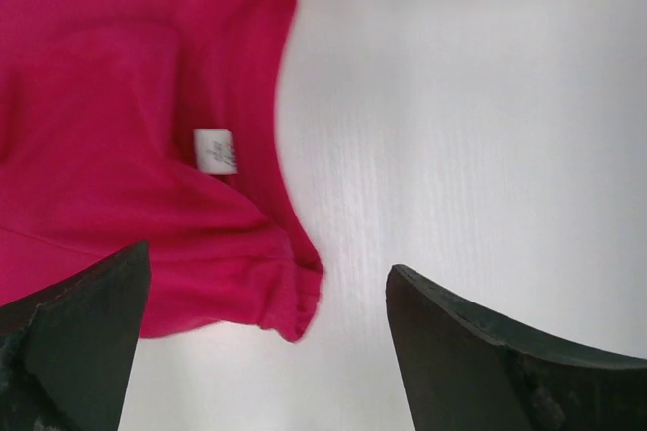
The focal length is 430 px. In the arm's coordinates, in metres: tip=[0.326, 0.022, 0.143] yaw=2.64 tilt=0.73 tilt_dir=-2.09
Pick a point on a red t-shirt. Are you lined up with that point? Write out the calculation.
Red t-shirt: pixel (37, 90)
Where the gripper would land, going straight down: (263, 219)
Gap right in the image: about -0.136 m
Gap up in the image: about 0.077 m
Image right, in the arm's axes = (cos(yaw), sin(yaw)) = (cos(2.64), sin(2.64)) = (-0.877, 0.481)
Image up, in the arm's axes = (-sin(yaw), cos(yaw)) = (-0.481, -0.877)
Move = gap right * image right + gap up * image up = -0.136 * (-0.877, 0.481) + 0.077 * (-0.481, -0.877) = (0.082, -0.133) m
Target = tip + move = (0.326, 0.022) + (0.082, -0.133) = (0.408, -0.111) m
Distance to move = sqrt(0.082^2 + (-0.133)^2) = 0.156 m
Lined up (within 0.02 m)? 0.156 >= 0.02, so no
